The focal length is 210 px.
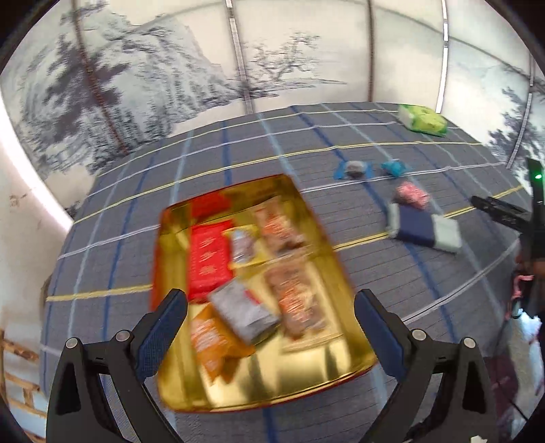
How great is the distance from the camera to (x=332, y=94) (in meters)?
0.650

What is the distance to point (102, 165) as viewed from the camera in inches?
23.59

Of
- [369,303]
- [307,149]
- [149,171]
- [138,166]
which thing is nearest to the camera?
[369,303]

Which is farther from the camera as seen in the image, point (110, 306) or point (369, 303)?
point (110, 306)

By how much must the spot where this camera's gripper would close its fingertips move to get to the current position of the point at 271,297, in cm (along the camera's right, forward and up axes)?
(0.0, 8.3, -3.4)

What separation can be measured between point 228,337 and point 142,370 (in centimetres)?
11.9

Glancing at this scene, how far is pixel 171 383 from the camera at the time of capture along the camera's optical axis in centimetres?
13.7

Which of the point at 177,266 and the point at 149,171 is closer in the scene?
the point at 177,266

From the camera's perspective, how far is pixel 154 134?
612 millimetres

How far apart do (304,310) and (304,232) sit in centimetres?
9.5

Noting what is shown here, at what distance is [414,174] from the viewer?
31.1 cm

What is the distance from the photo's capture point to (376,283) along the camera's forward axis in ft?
0.673

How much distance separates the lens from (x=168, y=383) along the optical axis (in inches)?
5.14

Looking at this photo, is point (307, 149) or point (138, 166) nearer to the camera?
point (307, 149)

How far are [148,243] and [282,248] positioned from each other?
0.207 metres

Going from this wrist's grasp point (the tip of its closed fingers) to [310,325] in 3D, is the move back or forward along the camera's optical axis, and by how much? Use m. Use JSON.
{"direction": "forward", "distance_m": 0.043}

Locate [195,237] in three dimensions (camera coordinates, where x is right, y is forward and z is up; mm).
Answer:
(-98, 257, -7)

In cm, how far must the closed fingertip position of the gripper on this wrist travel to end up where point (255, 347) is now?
9.3

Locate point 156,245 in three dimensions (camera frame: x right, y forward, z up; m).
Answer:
(-0.128, 0.209, -0.015)

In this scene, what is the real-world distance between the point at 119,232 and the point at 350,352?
1.296ft

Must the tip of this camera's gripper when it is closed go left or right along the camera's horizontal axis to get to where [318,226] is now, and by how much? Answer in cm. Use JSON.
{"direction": "right", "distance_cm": 4.6}

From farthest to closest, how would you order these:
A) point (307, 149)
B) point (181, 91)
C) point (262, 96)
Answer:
point (262, 96) → point (181, 91) → point (307, 149)

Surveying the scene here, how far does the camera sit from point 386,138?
39.7 centimetres

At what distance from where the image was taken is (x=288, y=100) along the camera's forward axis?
655 mm

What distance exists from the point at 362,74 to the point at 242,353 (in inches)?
36.11

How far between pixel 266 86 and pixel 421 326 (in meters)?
0.774

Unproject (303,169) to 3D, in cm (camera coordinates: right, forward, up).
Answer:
(5.5, 34.4, 10.6)
